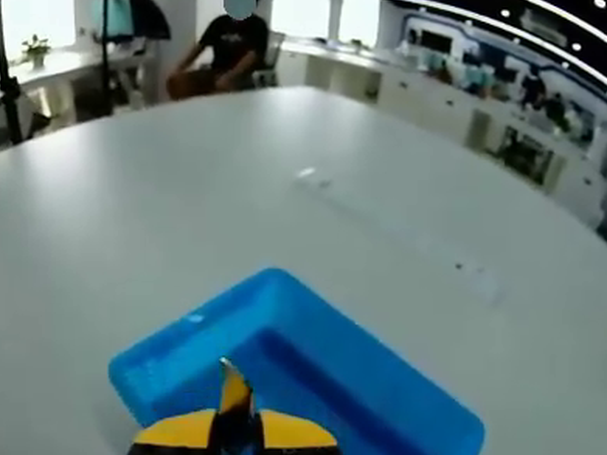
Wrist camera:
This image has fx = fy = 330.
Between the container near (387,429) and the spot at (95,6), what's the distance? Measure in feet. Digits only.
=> 7.1
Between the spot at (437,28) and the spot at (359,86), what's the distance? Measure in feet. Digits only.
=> 9.6
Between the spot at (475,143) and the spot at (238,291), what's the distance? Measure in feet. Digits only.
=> 8.8
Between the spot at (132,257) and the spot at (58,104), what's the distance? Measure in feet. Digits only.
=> 9.1
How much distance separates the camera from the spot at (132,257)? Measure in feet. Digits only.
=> 0.9
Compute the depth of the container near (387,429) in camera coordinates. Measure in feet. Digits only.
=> 0.6
